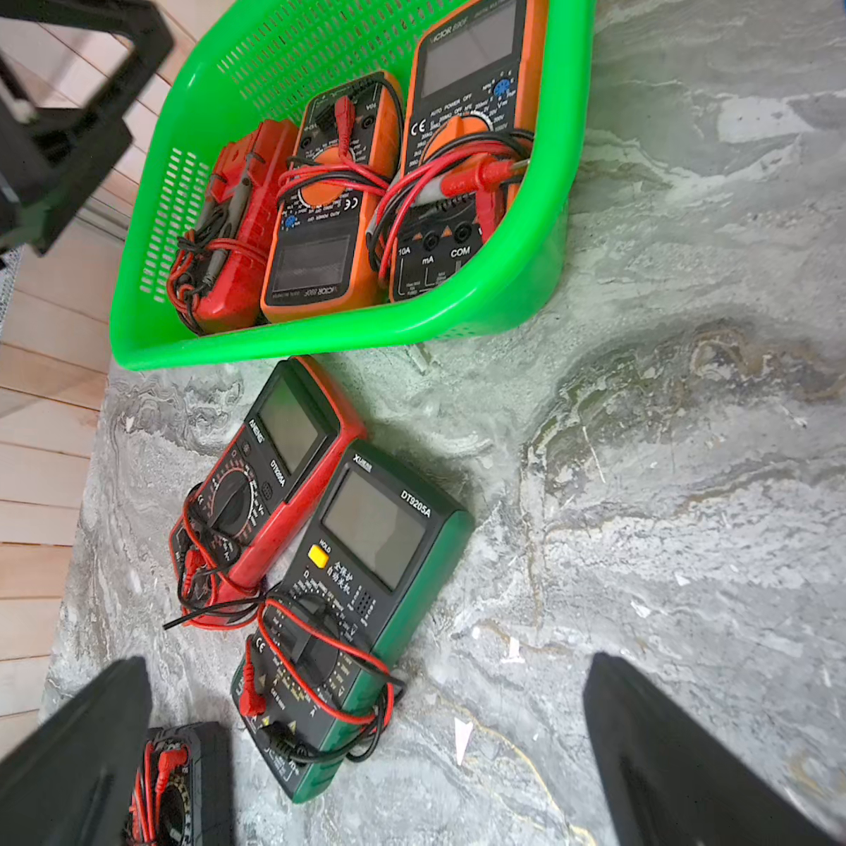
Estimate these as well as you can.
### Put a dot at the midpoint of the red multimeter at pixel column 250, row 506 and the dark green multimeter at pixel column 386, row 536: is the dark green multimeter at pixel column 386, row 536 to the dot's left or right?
right

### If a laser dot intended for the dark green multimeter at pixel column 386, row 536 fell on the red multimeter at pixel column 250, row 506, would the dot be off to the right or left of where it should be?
left

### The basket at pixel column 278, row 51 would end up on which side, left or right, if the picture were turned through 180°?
right

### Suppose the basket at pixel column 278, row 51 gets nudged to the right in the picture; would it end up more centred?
yes

